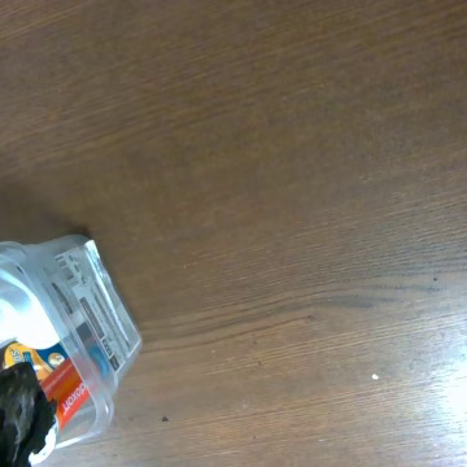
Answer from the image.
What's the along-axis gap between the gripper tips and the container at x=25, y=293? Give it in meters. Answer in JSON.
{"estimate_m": 0.136}
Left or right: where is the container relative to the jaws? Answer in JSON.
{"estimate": "left"}
